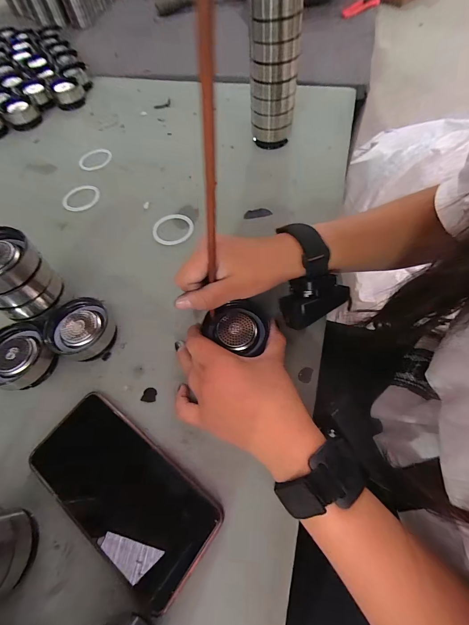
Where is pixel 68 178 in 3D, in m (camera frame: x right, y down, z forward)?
(-0.272, -0.219, 0.469)

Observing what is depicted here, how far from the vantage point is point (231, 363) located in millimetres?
231

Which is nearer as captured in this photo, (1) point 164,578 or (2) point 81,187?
(1) point 164,578

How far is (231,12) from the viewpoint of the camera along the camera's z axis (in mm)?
733

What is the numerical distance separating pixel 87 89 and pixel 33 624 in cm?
79.0

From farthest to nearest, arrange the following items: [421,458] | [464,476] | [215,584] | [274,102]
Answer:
[274,102] > [421,458] > [215,584] > [464,476]

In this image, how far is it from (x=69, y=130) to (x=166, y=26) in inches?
19.43

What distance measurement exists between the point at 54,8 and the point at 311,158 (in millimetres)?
874

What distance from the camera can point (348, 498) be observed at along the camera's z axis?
0.609 feet

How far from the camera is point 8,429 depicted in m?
0.275

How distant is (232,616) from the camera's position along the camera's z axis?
0.209m

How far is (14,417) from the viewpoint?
0.279m

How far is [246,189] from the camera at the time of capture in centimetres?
41.4

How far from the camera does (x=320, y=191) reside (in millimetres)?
416

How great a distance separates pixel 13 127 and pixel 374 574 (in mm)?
792

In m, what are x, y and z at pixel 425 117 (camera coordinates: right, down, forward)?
(1.389, -1.414, 2.075)

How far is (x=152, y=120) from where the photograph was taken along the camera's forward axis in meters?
0.529

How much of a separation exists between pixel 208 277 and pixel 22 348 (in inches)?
8.11

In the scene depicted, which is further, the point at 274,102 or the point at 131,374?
the point at 274,102

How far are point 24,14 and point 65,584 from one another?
53.08 inches

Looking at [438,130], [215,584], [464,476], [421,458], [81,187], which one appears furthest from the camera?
[438,130]

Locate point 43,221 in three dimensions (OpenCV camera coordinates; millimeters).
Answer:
(-262, -125, 393)

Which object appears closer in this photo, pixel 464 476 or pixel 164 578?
pixel 464 476
